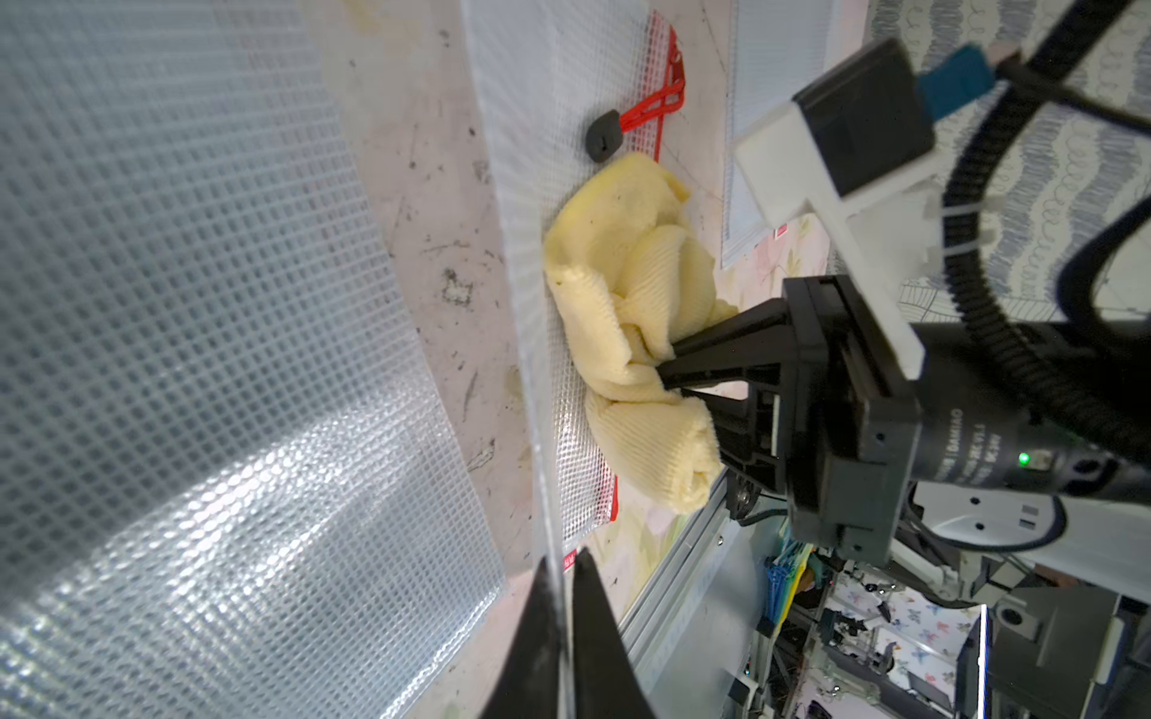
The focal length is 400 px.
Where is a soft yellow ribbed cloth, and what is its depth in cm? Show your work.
Location: (629, 265)
Endpoints: (605, 168), (702, 506)
Apparent span = √((702 − 605)² + (506 − 168)²) = 352 px
Real span ≈ 13.3 cm
Depth = focal length × real span ÷ apparent span = 400 × 13.3 ÷ 352 = 15.1 cm
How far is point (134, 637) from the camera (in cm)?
9.0
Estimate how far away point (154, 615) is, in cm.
9.2
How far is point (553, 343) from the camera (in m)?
0.17
